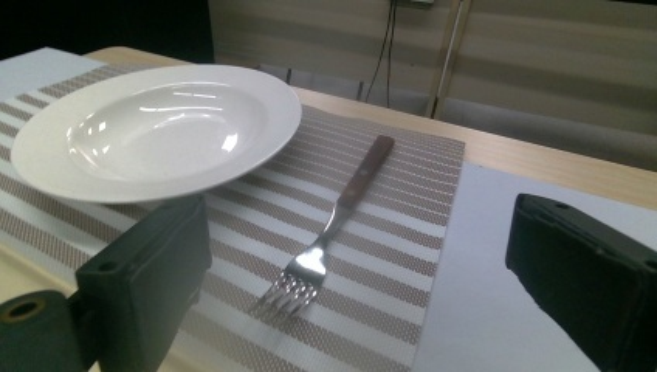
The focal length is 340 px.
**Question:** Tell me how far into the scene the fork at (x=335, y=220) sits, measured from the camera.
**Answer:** 23.3 centimeters

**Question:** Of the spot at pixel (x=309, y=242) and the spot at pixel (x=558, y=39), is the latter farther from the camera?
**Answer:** Yes

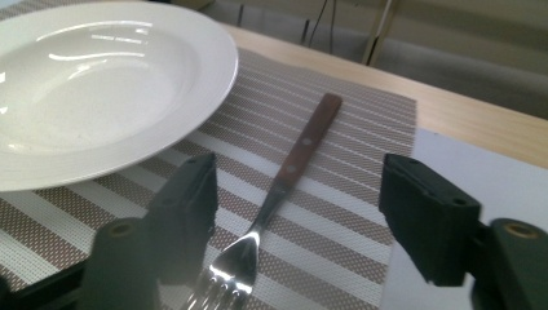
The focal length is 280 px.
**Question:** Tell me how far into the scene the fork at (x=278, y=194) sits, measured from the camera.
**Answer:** 17.2 centimeters

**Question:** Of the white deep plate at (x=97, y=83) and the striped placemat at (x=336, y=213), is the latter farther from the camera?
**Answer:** No

